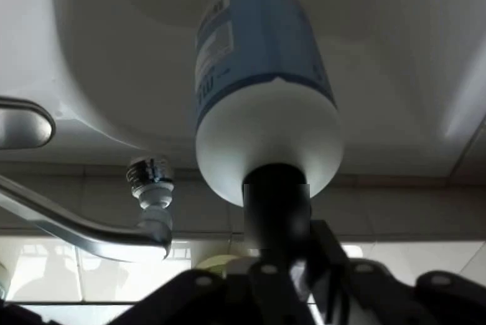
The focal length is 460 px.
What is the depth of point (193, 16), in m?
0.636
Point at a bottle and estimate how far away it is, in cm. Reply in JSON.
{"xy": [266, 106], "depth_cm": 17.0}
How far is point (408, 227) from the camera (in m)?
0.488
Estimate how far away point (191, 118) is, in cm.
50.7
